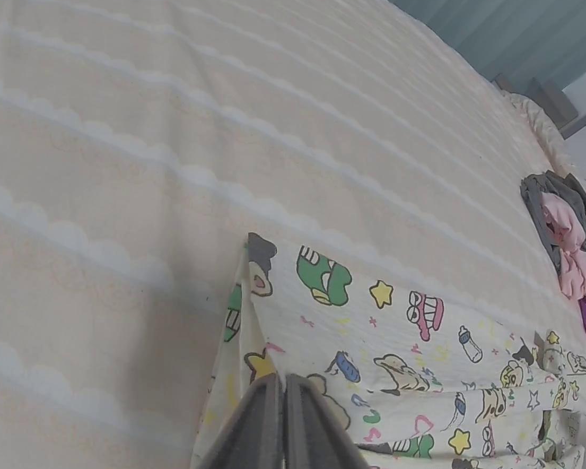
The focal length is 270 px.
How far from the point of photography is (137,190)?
16.1 cm

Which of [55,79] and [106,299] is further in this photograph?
[55,79]

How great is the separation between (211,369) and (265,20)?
16.73 inches

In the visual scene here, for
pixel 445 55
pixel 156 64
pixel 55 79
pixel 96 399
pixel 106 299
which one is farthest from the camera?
pixel 445 55

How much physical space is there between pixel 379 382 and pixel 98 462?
166 mm

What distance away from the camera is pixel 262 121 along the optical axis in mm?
235

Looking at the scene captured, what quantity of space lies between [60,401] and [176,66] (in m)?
0.272

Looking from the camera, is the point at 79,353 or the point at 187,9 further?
the point at 187,9

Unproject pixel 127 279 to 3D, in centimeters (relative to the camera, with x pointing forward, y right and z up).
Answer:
(13.7, -9.2, -2.5)

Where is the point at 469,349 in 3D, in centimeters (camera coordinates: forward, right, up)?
(21.7, 16.2, -10.4)

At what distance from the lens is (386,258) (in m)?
0.231

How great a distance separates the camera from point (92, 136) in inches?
6.29

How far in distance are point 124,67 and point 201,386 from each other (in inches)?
10.16

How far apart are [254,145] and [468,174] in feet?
1.155

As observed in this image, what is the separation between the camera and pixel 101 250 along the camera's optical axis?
136 mm

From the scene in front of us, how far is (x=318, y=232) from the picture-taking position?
0.210 meters

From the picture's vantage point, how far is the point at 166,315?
0.140 metres

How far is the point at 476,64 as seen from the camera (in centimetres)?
119.2

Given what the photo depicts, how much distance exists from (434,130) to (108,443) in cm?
50.9

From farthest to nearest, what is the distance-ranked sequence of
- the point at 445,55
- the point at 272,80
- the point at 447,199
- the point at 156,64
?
1. the point at 445,55
2. the point at 447,199
3. the point at 272,80
4. the point at 156,64

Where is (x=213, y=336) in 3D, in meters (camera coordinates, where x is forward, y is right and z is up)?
(0.147, -0.045, -0.058)

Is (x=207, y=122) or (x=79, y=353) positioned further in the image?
(x=207, y=122)

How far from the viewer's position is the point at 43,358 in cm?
10.1
